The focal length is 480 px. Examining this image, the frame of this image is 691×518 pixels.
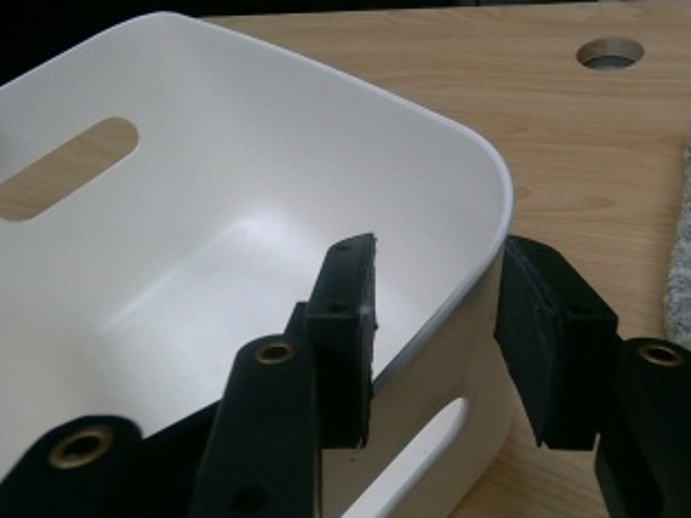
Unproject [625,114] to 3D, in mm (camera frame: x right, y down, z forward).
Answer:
(195, -101, 318)

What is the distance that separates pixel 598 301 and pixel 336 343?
42 mm

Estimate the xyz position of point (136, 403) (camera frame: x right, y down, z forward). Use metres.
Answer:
(-0.107, 0.075, 0.260)

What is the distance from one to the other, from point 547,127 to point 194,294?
264 mm

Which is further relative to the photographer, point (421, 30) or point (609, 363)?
point (421, 30)

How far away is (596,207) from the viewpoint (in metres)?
0.277

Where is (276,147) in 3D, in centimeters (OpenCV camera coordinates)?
(-3.8, -6.2, 27.3)

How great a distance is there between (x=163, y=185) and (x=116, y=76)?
0.064 m

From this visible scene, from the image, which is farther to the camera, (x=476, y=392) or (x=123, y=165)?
(x=123, y=165)

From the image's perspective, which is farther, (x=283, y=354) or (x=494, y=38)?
(x=494, y=38)

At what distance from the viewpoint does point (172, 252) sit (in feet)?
1.024

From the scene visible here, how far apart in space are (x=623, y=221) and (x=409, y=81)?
0.763 ft

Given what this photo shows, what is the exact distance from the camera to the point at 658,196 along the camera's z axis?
0.268m

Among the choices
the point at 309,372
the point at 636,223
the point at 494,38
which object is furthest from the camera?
the point at 494,38

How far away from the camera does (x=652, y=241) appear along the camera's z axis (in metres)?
0.252

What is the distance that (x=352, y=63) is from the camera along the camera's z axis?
0.475m

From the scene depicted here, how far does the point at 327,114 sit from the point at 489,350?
0.135m

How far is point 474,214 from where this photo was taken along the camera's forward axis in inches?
6.84

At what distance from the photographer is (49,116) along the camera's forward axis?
10.30 inches

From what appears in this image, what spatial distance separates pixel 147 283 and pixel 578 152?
0.953 feet

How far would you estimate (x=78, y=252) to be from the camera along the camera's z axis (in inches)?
11.48

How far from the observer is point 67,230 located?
0.287m

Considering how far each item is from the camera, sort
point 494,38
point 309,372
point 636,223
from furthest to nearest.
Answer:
point 494,38 → point 636,223 → point 309,372
